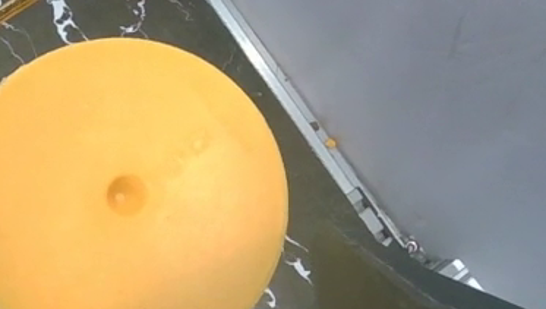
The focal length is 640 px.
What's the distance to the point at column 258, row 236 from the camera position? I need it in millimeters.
147mm
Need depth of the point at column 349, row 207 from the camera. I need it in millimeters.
532mm
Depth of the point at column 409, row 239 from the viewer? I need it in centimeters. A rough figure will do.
55cm
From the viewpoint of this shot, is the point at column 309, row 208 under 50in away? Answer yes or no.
yes
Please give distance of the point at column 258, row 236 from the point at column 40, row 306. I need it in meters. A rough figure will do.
0.05m
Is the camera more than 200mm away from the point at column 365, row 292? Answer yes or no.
no
